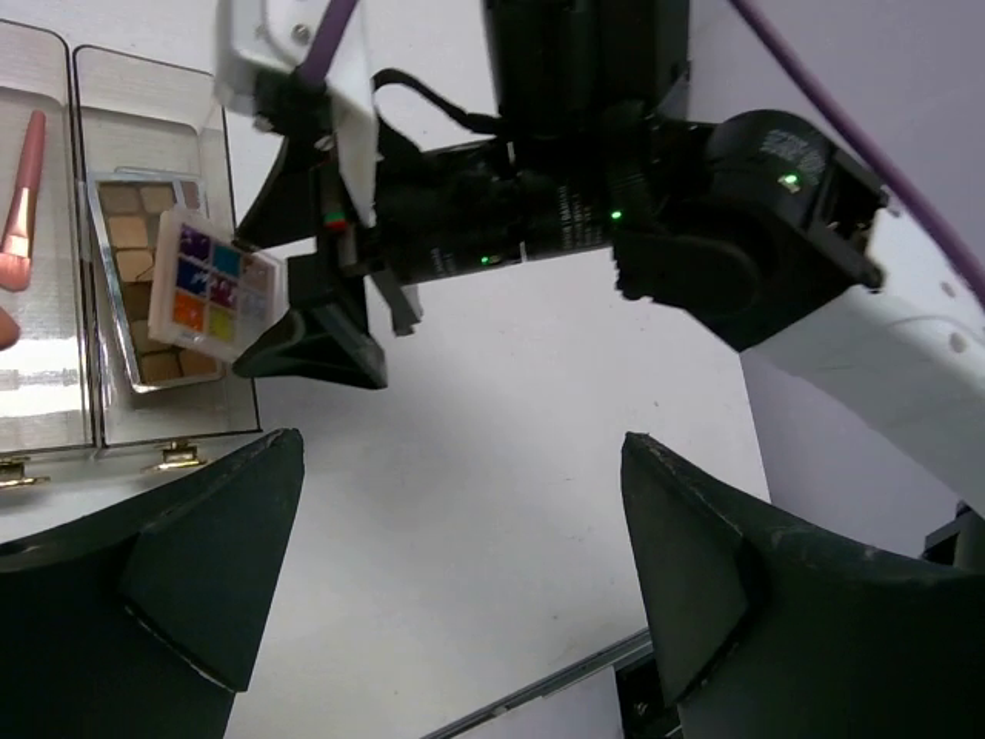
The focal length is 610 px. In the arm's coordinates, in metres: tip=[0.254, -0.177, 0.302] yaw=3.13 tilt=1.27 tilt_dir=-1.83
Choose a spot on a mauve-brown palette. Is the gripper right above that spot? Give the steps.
Mauve-brown palette: pixel (131, 203)
Spot straight below the gripper: (183, 511)
Error right in the image ~ -0.061 m
Error up in the image ~ 0.172 m
Image right, in the arm's axes = (cos(yaw), sin(yaw)) = (cos(3.13), sin(3.13)) = (-1.000, 0.012)
Image up, in the arm's axes = (-sin(yaw), cos(yaw)) = (-0.012, -1.000)
Move = error right * image right + error up * image up = -0.061 * (-1.000, 0.012) + 0.172 * (-0.012, -1.000) = (0.059, -0.173) m
New position = tip + move = (0.254, -0.177) + (0.059, -0.173) = (0.313, -0.350) m
Distance to move = sqrt(0.059**2 + (-0.173)**2) = 0.183 m
Lined up (within 0.02 m)? 0.183 >= 0.02, so no
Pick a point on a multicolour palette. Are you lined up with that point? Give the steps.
Multicolour palette: pixel (217, 299)
Spot straight below the gripper: (183, 511)
Error right in the image ~ -0.019 m, after correcting for the viewing angle (in raw pixels, the point is right of the landing spot)
Error up in the image ~ 0.100 m
Image right, in the arm's axes = (cos(yaw), sin(yaw)) = (cos(3.13), sin(3.13)) = (-1.000, 0.012)
Image up, in the arm's axes = (-sin(yaw), cos(yaw)) = (-0.012, -1.000)
Move = error right * image right + error up * image up = -0.019 * (-1.000, 0.012) + 0.100 * (-0.012, -1.000) = (0.018, -0.100) m
New position = tip + move = (0.254, -0.177) + (0.018, -0.100) = (0.272, -0.277) m
Distance to move = sqrt(0.018**2 + (-0.100)**2) = 0.102 m
Lined up (within 0.02 m)? 0.102 >= 0.02, so no
